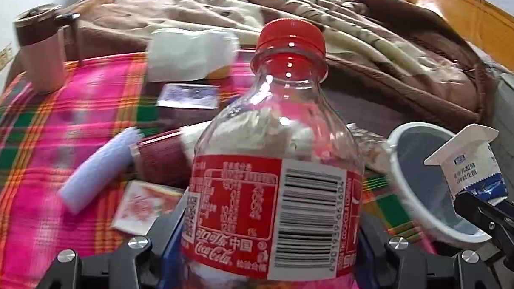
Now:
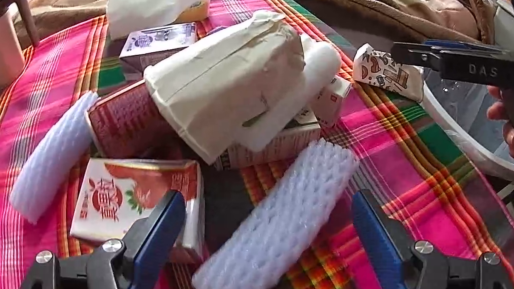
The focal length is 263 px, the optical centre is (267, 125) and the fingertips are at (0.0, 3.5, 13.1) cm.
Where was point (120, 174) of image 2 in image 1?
[154, 194]
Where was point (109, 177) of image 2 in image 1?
[145, 195]
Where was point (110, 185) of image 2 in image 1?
[146, 200]
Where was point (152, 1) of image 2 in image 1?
[187, 56]
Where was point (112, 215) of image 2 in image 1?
[145, 219]
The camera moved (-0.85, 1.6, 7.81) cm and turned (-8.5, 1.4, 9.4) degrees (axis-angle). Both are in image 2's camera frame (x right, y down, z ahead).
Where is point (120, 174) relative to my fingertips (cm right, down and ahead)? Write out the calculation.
Same point in image 1: (154, 194)
Lens distortion: too large to triangulate
Depth ~ 12.9 cm
Right of the camera ~ -8.2 cm
Down from the camera ~ 2.7 cm
Offset = (right, down, depth) - fingertips = (-8.2, 2.7, 12.9) - (0.0, 3.5, 13.1) = (-8.2, -0.8, -0.2) cm
Between the fingers? no
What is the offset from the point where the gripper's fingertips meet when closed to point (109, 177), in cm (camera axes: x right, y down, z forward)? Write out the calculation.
Same point in image 1: (145, 195)
Lens distortion: too large to triangulate
Depth ~ 12.6 cm
Right of the camera ~ -8.9 cm
Down from the camera ~ 3.0 cm
Offset = (right, down, depth) - fingertips = (-8.9, 3.0, 12.6) - (0.0, 3.5, 13.1) = (-8.9, -0.5, -0.5) cm
Between the fingers? no
